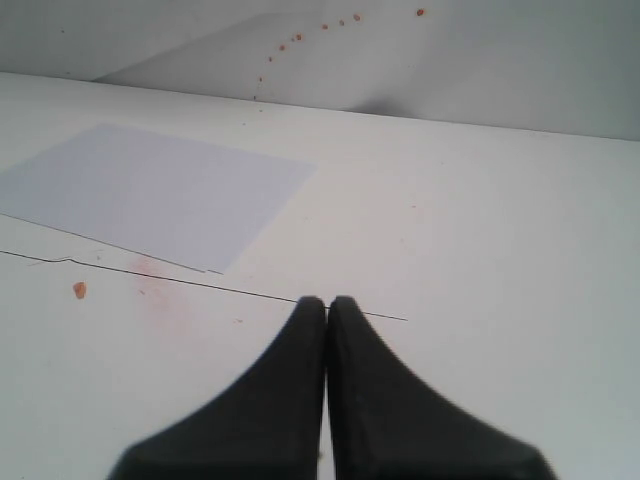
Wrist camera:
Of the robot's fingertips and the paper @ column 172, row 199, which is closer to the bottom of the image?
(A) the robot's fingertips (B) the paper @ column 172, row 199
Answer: (A) the robot's fingertips
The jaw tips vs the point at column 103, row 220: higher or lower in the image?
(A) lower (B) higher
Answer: (A) lower
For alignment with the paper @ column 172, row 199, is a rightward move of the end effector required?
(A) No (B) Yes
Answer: (A) No
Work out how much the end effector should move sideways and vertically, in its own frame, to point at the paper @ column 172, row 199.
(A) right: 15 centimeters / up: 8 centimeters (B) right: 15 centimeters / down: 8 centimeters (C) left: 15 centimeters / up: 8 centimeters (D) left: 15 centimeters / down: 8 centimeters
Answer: (D) left: 15 centimeters / down: 8 centimeters
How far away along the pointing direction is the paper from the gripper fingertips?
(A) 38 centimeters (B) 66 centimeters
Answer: (A) 38 centimeters
